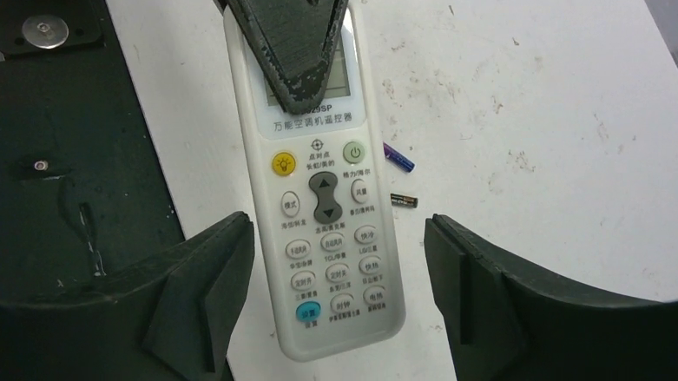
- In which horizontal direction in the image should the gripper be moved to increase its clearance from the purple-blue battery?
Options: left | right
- left
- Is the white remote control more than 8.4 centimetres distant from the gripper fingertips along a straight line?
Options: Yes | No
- No
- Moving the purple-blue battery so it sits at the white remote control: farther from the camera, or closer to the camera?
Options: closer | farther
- closer
